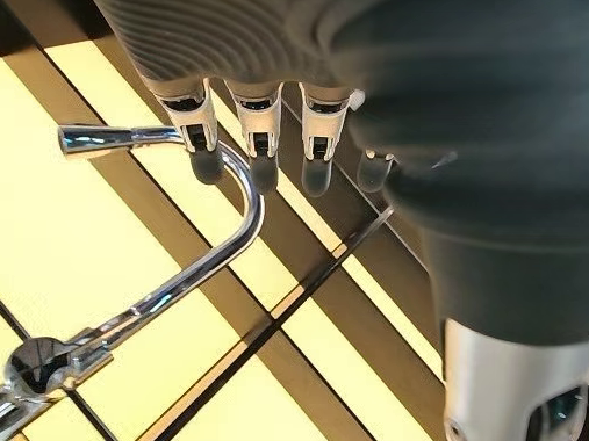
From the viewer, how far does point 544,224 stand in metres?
0.06

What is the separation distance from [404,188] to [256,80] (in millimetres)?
45

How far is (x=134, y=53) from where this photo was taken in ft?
0.30

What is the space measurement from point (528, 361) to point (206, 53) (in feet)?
0.31

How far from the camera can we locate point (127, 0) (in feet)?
0.24

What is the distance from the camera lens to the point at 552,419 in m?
0.08

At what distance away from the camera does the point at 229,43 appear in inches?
3.12

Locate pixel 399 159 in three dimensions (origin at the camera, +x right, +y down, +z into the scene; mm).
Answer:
(19, -11, 69)

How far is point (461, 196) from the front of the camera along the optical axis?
0.207 ft

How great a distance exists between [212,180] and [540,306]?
15.0 cm

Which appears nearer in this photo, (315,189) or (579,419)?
(579,419)

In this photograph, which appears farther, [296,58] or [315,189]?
[315,189]

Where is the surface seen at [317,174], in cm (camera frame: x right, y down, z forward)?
(1.2, -2.4, 19.5)

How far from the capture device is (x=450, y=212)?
0.07 m

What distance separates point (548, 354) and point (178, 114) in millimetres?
134

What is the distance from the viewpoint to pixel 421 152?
0.06 meters

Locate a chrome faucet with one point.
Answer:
[203, 260]
